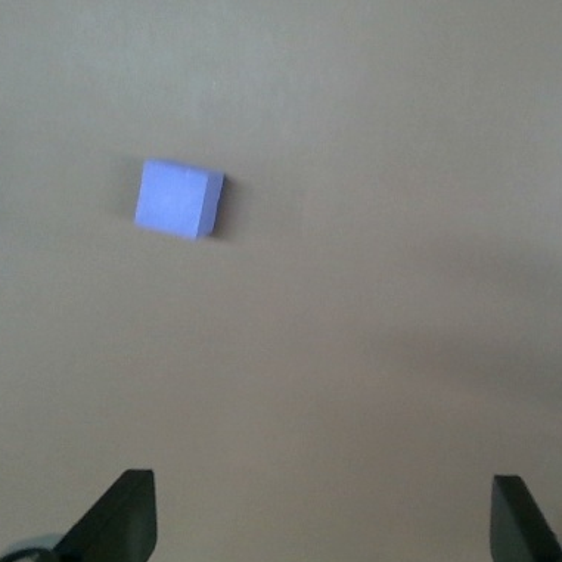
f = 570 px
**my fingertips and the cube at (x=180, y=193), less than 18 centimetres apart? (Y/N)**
N

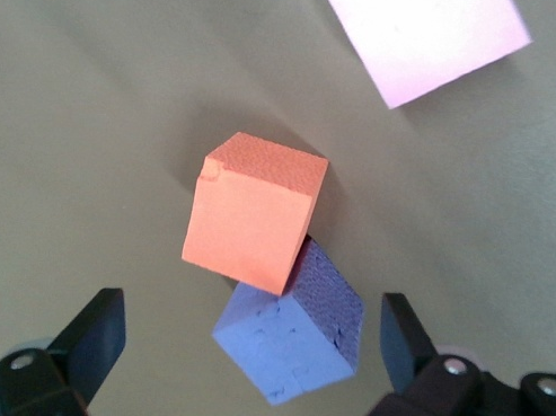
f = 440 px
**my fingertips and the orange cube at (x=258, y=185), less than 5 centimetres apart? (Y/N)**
N

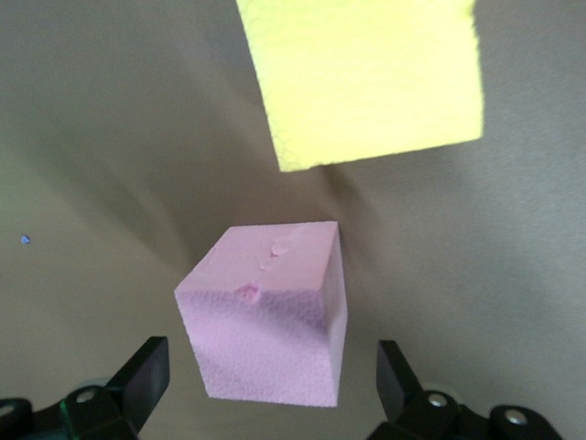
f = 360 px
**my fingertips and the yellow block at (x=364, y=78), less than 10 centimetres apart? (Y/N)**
N

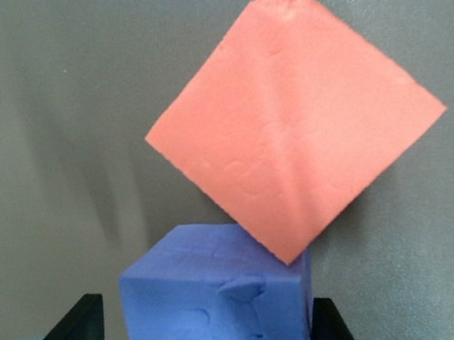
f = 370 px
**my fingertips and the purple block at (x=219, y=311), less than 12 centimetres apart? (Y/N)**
Y

